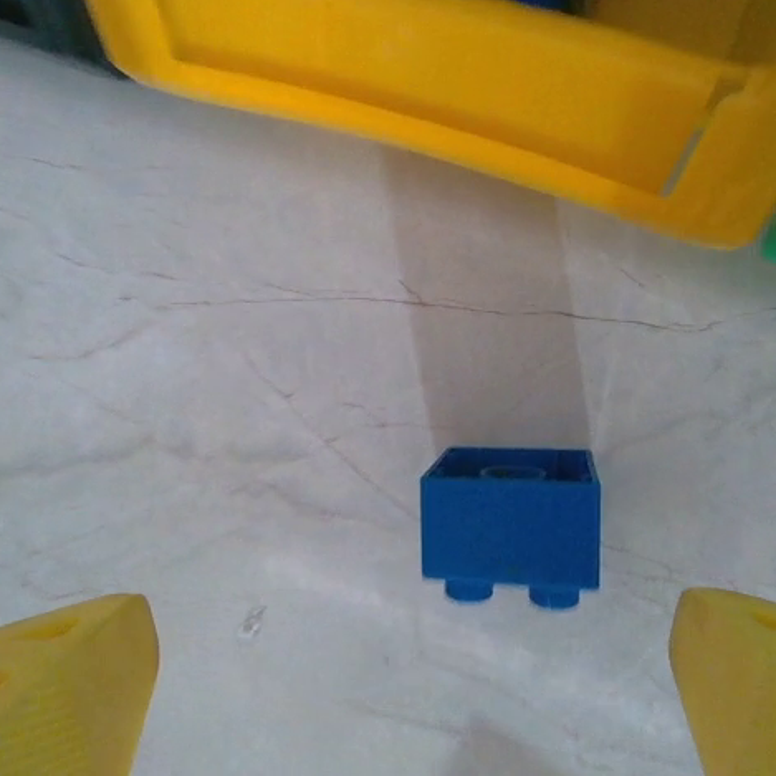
Operator: Which side edge, left or right, could the blue lego at (510, 520) reach with the shorter sideways trip?
Robot: Right.
Operator: To reach the blue lego at (510, 520) from the image centre, should the gripper move towards or away from the image's right edge?
Robot: Towards.
